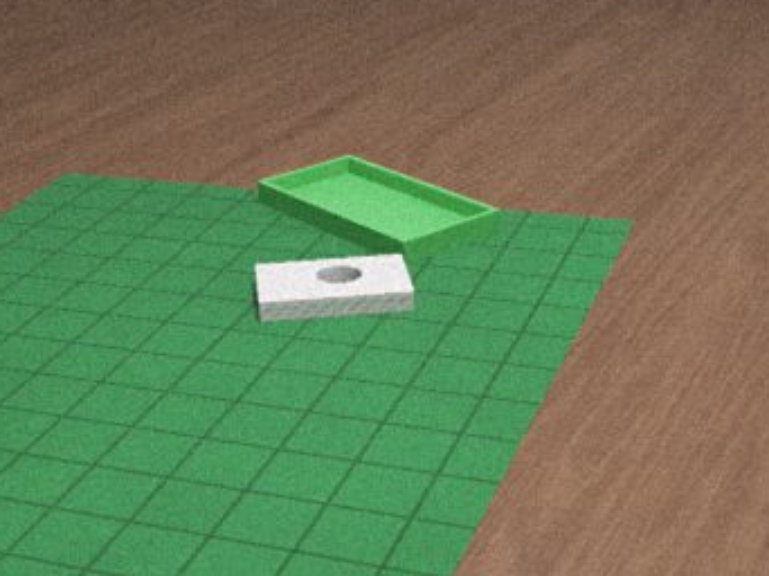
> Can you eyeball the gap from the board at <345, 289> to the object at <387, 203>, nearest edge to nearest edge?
Roughly 0.8 cm.
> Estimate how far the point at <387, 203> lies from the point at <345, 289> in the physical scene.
Roughly 11.5 cm.
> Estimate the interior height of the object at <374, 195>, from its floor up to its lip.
Roughly 0.8 cm.
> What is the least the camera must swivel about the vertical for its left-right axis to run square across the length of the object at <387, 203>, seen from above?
Roughly 39 degrees.
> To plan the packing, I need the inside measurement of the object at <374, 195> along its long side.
Roughly 10.3 cm.
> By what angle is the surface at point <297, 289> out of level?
Roughly 2 degrees.
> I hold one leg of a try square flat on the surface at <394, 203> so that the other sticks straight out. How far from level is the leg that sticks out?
Roughly 88 degrees.
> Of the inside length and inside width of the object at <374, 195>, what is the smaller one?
Roughly 5.0 cm.
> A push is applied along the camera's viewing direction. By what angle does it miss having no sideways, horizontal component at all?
Roughly 67 degrees.
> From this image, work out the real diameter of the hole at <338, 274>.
Roughly 1.9 cm.
